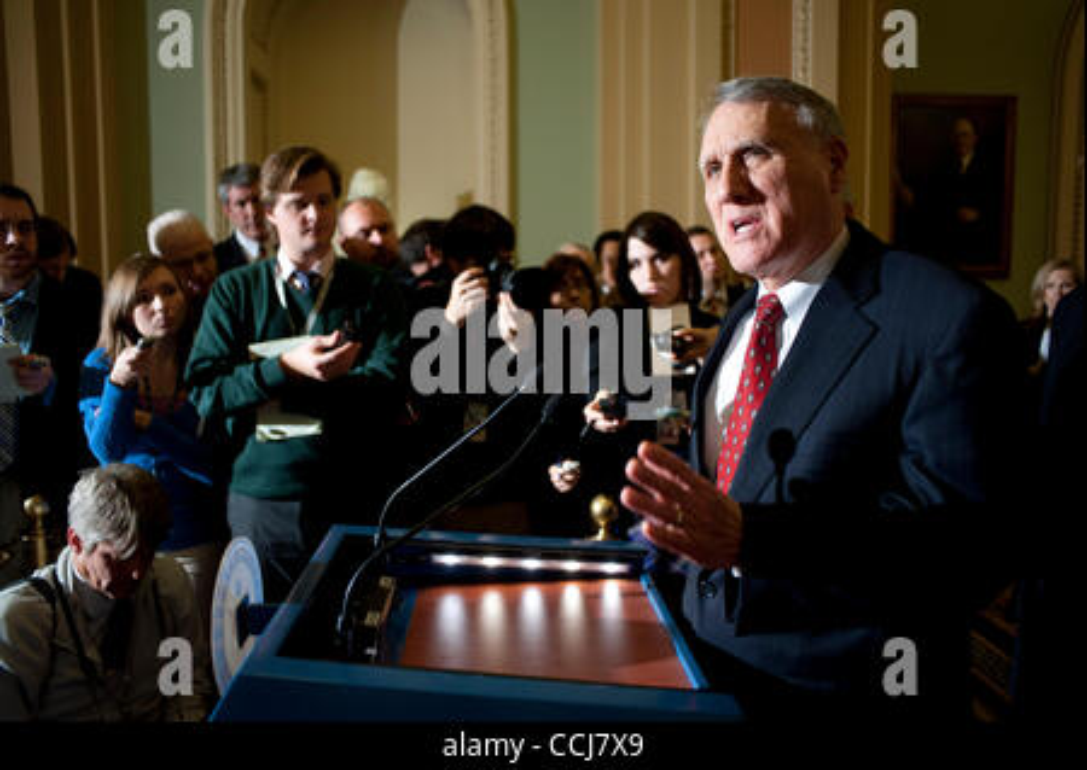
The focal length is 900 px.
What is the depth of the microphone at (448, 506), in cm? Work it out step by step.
Edge pixels: (542, 410), (338, 646)
Actual size across the line of sight ≈ 38.6 cm
Size in the image = √((542 − 338)² + (646 − 410)²) = 312 px
Distance from the camera = focal length × actual size / size in the image = 900 × 38.6 / 312 = 111.3 cm
